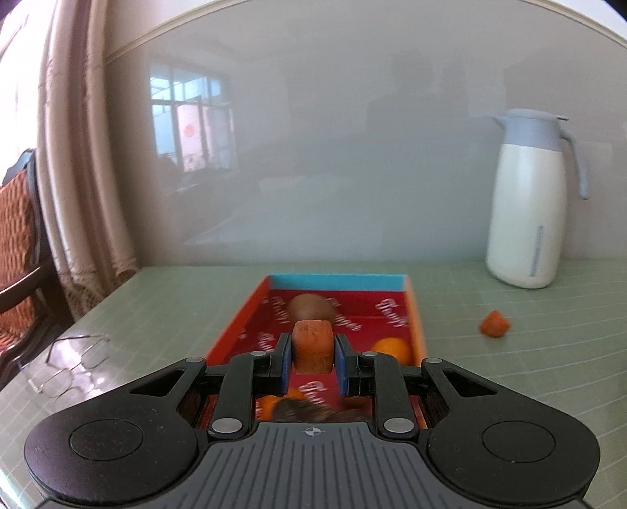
Give the depth of pixel (x=271, y=370) relative to the camera. [cm] A rough figure will do.
The camera is 10 centimetres from pixel (x=271, y=370).
Tell me the distance from the viewpoint to pixel (x=131, y=91). [cm] A rough figure will do.
46 centimetres, roughly.
Camera distance of pixel (x=536, y=357) (cm)? A rough figure will do.
Maybe 24 centimetres.
How far is pixel (x=219, y=27) from where the picture was taken (cm)? A rough figure will do.
Roughly 39 centimetres from the viewpoint.
From where this photo was taken, how far away is pixel (x=542, y=318) (cm)? A rough figure will do.
It's about 29 centimetres away.
